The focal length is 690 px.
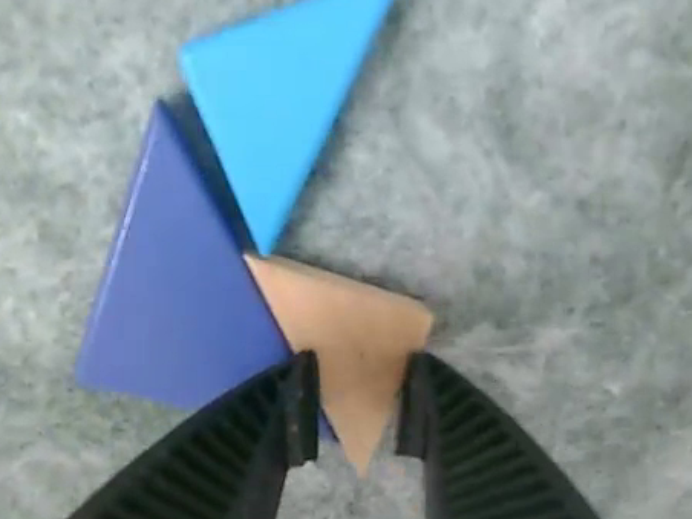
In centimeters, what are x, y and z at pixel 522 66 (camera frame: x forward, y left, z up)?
(10.6, -2.7, 3.0)

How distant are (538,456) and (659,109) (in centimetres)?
5.8

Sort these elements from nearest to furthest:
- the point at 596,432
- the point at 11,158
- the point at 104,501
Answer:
the point at 104,501 → the point at 11,158 → the point at 596,432

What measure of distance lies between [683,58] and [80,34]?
0.297 ft

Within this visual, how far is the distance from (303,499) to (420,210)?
0.064m

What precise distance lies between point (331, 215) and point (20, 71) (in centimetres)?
5.1

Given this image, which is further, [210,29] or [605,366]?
[605,366]

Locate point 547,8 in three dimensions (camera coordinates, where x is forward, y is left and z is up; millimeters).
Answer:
(102, -30, 37)

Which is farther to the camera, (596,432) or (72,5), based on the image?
(596,432)

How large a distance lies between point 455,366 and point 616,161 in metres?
0.045

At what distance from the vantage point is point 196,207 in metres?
0.108

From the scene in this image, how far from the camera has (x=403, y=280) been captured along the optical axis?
0.119m

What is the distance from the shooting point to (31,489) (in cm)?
13.3

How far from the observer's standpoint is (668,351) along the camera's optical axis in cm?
12.7

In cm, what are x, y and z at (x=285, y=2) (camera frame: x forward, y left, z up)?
(10.1, 0.9, 3.7)

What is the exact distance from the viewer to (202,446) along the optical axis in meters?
0.099

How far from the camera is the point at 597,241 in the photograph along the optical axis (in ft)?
0.386

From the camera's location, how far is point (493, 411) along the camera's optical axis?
0.352 ft

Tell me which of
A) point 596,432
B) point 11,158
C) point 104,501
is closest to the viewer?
point 104,501

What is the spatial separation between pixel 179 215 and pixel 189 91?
0.019 meters

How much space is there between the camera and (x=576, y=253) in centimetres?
11.8

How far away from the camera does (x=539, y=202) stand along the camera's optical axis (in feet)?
0.375

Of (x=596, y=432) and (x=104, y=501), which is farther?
(x=596, y=432)
